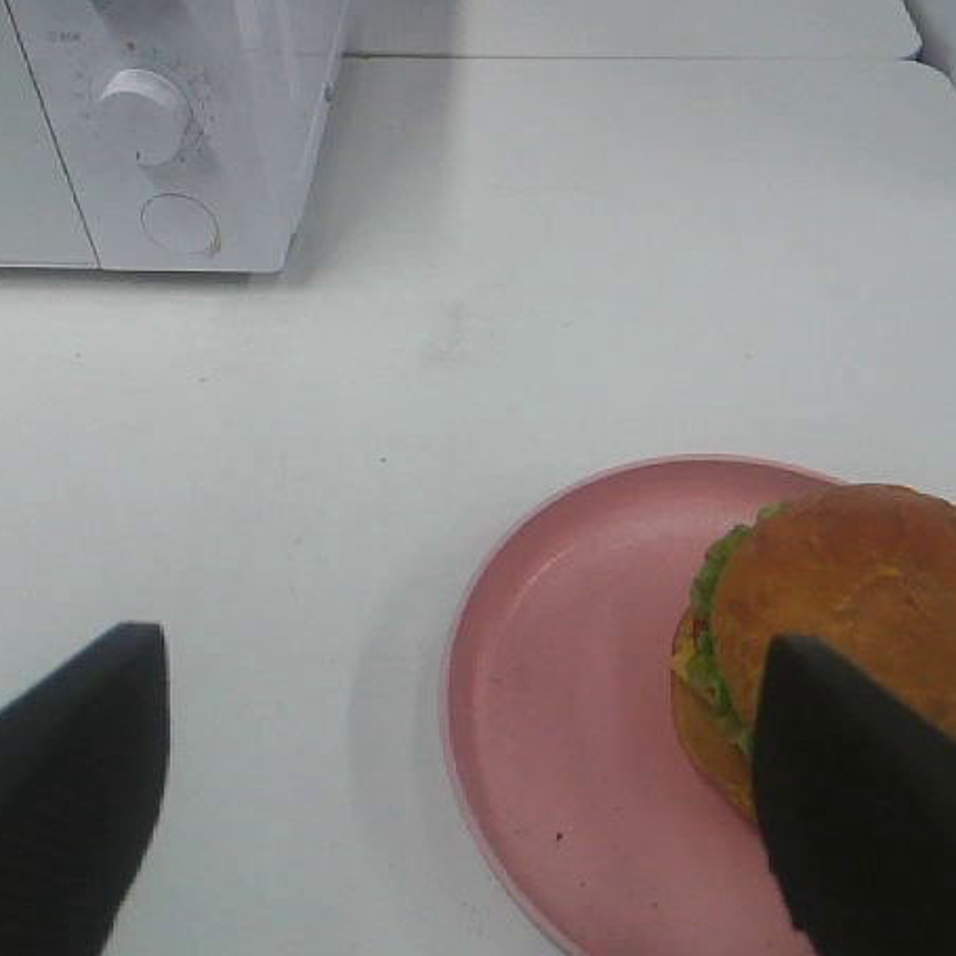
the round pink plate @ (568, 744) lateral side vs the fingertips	Right.
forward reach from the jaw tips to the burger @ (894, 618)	0.140 m.
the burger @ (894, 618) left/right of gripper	Right.
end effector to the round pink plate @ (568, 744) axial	0.198 m.
